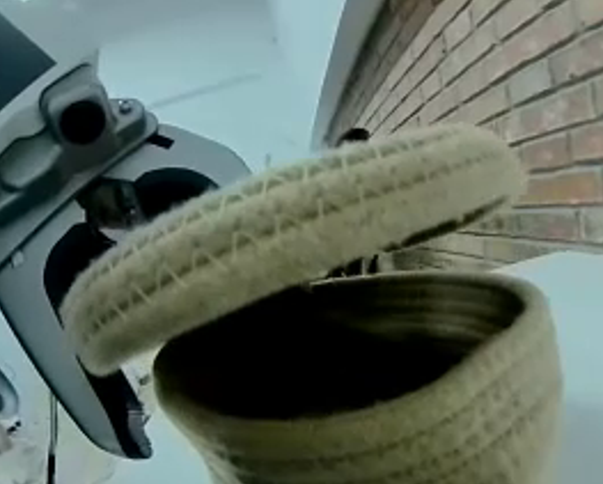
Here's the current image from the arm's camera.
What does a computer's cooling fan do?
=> It moves air to carry heat away from the computer's parts.
In this picture, how far from the camera is the point at (388, 423)? No need to be exact. Spell it out.
=> sixty-five millimetres
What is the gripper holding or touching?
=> Apparently the pale stitched lid
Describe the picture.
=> A pale, fuzzy stitched container sits open with its thick lid tilted above it, beside grey gripper hardware and a brick wall.
which is nearer, pixel (99, 395) or pixel (445, 74)
=> pixel (99, 395)
Tell me the distance between the point at (388, 423) and pixel (549, 262). No need to be exact. Spell it out.
=> five hundred six millimetres
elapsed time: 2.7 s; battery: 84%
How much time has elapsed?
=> The elapsed time is 2.7 s.
